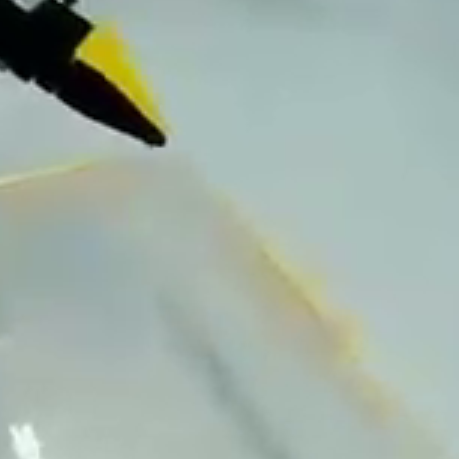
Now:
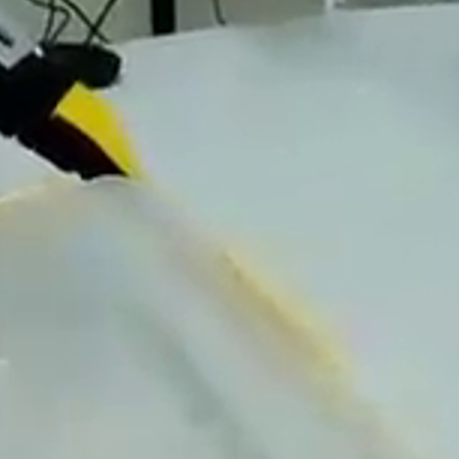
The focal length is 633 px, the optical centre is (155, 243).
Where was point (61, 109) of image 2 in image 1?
moved
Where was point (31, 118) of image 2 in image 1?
moved
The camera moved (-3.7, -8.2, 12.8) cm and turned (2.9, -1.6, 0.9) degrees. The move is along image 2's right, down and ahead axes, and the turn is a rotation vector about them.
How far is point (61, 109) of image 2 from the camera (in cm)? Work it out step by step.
In image 1: it moved, so can't triangulate
Depth by eye ≈ 23.3 cm
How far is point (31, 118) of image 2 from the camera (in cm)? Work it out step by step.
In image 1: it moved, so can't triangulate
Depth by eye ≈ 23.4 cm
